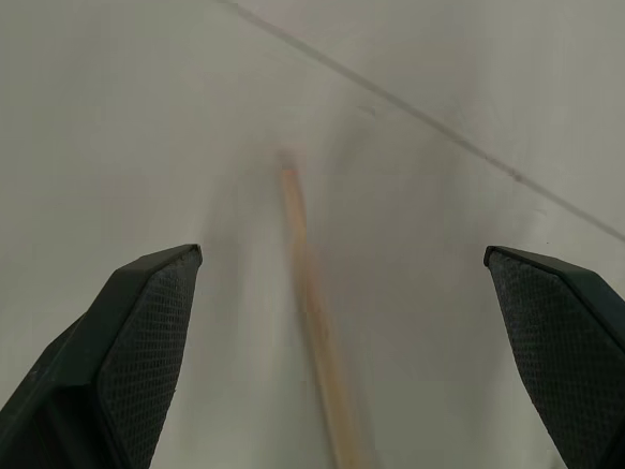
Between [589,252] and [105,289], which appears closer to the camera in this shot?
[105,289]

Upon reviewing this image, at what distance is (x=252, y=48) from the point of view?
0.446ft

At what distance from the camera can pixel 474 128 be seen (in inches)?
6.01

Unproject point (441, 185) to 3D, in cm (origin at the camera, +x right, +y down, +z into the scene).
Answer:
(4.3, -1.7, 14.4)

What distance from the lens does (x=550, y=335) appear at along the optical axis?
0.076 m

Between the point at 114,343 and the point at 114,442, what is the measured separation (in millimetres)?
14

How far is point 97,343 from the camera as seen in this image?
0.197ft

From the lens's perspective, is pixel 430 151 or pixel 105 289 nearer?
pixel 105 289

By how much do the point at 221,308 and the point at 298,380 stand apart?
2.9cm

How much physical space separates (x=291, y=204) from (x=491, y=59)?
100 millimetres

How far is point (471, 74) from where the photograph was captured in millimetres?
157

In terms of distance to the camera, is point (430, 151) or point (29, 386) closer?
point (29, 386)

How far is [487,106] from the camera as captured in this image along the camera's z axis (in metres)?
0.156

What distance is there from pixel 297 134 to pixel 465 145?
6.1 cm

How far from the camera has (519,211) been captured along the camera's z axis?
0.492 ft

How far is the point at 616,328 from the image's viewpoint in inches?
2.46

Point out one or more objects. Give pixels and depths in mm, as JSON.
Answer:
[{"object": "stick", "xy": [313, 334], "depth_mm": 122}]

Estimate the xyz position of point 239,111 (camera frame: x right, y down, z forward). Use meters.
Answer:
(-0.022, -0.038, 0.130)
